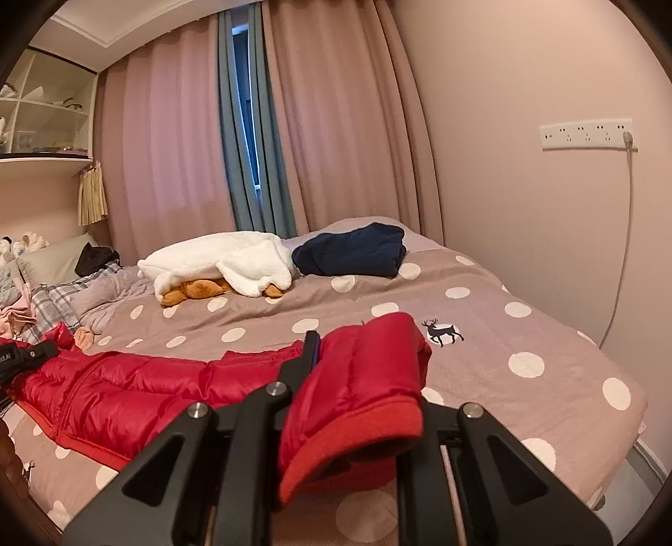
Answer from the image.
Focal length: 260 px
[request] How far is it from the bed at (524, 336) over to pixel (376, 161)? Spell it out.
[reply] One thousand two hundred seventy-five millimetres.
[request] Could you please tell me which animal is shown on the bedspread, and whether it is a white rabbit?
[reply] No, it's a dark deer with antlers.
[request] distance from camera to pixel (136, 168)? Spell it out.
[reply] One thousand two hundred thirty-two millimetres.
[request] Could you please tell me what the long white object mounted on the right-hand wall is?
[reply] A power strip with several sockets.
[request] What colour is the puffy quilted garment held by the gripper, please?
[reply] Red.
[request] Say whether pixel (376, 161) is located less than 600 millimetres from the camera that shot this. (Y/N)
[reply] N.
